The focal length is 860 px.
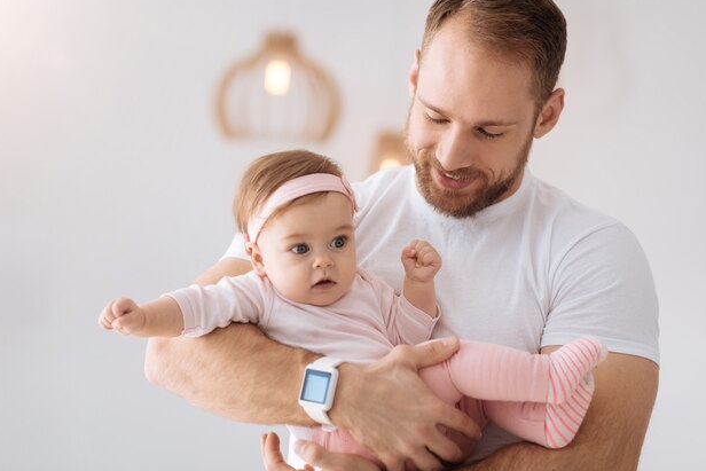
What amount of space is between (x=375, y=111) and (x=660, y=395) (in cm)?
158

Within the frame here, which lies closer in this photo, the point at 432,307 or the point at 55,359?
the point at 432,307

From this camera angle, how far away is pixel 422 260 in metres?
1.87

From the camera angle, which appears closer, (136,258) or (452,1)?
(452,1)

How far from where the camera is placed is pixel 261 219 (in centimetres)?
181

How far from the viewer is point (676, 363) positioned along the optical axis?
3.25m

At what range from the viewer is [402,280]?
201 cm

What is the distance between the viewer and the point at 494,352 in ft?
5.31

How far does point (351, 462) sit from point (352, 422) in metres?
0.07

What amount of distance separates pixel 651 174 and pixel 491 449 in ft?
5.86

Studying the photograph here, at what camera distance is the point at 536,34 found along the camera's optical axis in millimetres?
1965

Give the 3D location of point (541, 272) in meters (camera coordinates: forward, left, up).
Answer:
(1.94, -0.42, -0.08)

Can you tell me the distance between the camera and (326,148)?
11.8 feet

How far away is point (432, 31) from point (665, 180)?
1.58 m

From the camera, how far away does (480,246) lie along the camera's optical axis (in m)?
2.03

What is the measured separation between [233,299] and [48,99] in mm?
2031

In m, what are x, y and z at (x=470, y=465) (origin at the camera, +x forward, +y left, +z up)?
(1.69, -0.23, -0.45)

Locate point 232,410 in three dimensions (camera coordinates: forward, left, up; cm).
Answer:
(185, 26, -38)

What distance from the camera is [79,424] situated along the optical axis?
11.6 ft

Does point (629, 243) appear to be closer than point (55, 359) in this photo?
Yes

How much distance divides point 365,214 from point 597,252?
1.92 feet
